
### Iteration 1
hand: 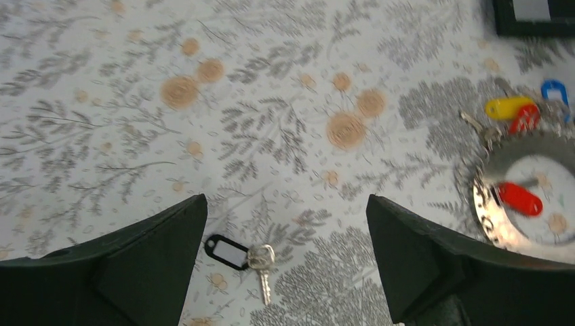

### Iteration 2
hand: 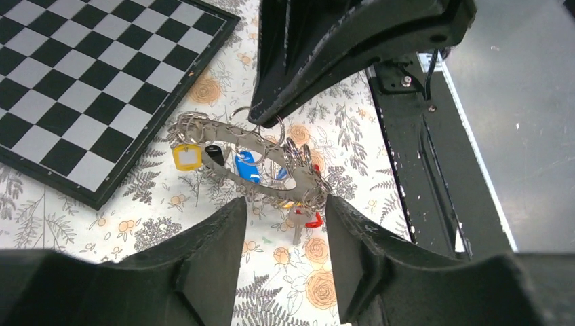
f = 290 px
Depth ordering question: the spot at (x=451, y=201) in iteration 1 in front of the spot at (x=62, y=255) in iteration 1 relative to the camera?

no

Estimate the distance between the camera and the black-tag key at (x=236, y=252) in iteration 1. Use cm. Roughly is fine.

27cm

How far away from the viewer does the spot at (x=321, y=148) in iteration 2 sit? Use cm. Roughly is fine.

38cm

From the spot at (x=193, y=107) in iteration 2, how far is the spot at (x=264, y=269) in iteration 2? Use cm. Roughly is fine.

22cm

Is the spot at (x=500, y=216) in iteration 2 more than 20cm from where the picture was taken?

yes

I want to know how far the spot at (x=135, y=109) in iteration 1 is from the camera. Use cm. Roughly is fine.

31cm

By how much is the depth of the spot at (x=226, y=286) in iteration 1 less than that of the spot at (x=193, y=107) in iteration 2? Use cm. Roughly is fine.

11cm

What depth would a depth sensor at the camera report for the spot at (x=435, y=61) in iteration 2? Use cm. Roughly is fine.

44cm

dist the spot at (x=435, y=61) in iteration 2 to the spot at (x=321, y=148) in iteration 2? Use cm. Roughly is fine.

23cm

